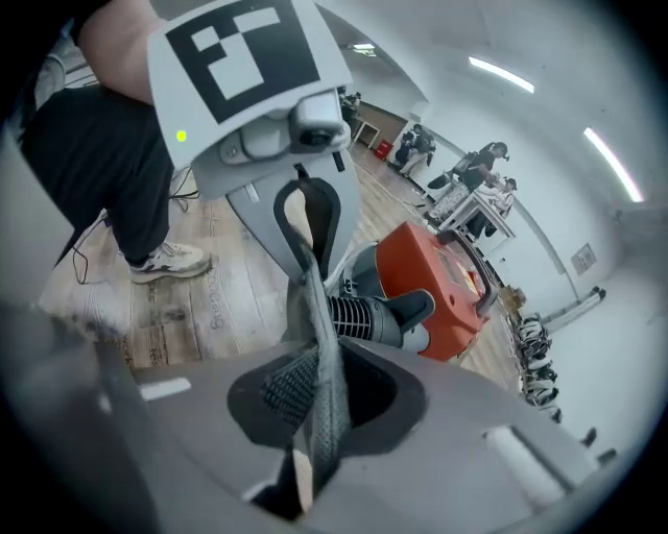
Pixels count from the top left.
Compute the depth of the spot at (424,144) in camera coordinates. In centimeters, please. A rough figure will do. 305 cm
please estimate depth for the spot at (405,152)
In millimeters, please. 3627 mm
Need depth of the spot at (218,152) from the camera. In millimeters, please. 71 mm
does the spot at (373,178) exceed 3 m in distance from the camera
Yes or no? No
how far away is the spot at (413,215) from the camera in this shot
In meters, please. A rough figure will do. 1.88 m
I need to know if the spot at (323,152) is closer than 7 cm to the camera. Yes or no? No
